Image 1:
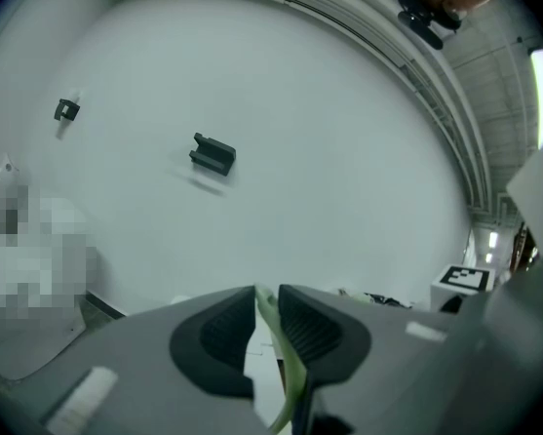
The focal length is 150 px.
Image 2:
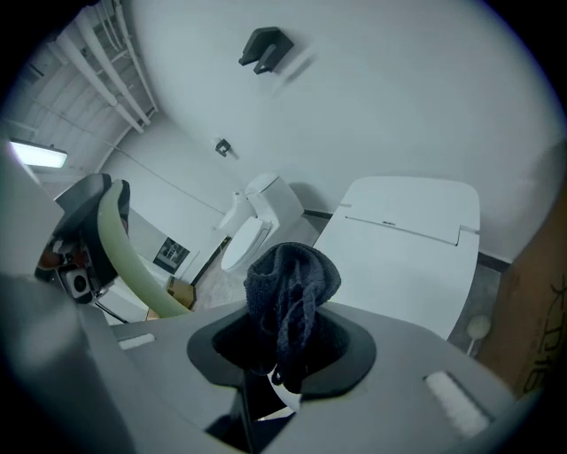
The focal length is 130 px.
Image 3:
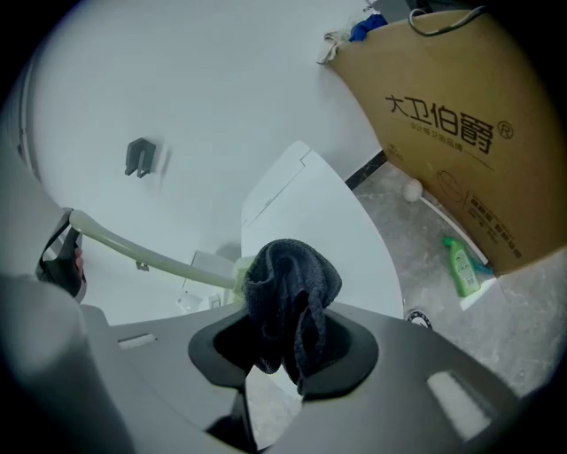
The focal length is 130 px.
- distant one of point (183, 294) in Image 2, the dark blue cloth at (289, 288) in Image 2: Point (183, 294) in Image 2
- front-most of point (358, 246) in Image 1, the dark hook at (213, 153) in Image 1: The dark hook at (213, 153) in Image 1
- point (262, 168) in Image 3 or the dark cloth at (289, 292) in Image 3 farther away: Point (262, 168) in Image 3
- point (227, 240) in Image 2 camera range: 2472 mm
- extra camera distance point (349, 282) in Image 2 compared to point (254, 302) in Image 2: 204 mm
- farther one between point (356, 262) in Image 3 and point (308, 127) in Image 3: Point (308, 127) in Image 3
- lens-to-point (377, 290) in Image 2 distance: 226 mm
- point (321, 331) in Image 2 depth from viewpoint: 71 mm
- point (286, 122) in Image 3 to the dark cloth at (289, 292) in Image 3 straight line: 647 mm
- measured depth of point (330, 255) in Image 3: 210 mm
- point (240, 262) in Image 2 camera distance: 790 mm
